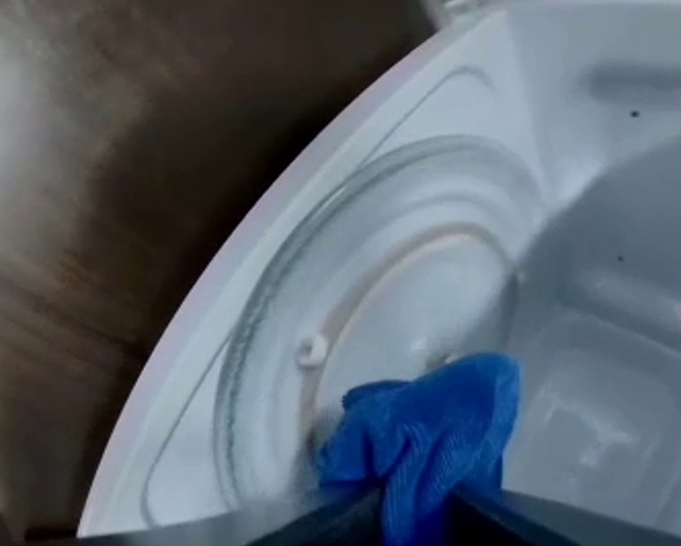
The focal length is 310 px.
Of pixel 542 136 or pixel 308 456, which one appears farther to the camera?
pixel 542 136

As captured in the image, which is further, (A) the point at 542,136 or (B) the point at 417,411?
(A) the point at 542,136

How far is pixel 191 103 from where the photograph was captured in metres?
0.110

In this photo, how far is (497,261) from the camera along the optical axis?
175mm

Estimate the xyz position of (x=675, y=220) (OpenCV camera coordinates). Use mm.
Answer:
(202, -45, 126)

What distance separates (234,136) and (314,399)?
0.108 metres

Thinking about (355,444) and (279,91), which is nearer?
(355,444)

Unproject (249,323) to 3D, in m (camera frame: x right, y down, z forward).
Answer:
(-0.029, 0.015, 0.099)

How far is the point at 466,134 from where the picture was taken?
0.131 meters

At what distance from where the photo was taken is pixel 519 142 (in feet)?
0.501

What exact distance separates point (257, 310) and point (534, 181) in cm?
17.5

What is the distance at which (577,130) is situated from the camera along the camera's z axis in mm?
138

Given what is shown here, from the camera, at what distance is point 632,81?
0.305 feet

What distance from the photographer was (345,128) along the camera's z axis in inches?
4.30

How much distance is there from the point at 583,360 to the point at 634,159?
0.193m

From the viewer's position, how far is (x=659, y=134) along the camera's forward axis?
103 millimetres

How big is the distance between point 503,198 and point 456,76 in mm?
72

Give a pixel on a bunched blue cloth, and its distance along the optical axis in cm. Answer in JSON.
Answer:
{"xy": [421, 434], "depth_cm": 9.0}
